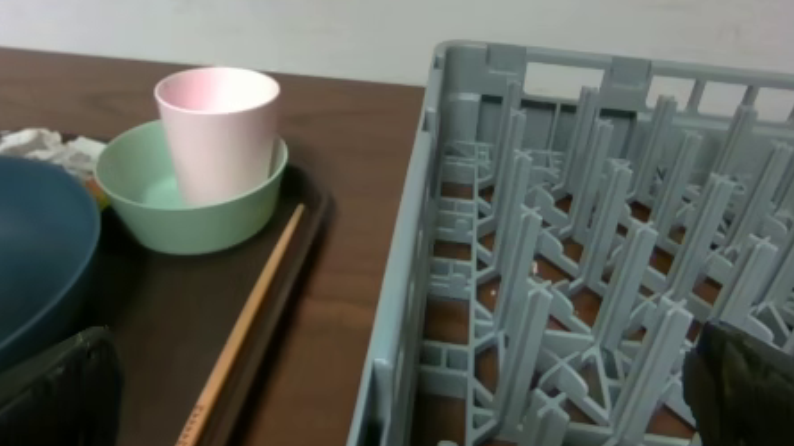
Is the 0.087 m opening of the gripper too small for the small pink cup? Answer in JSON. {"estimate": false}
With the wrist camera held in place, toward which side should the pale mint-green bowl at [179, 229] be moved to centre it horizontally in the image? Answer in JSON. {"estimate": "right"}
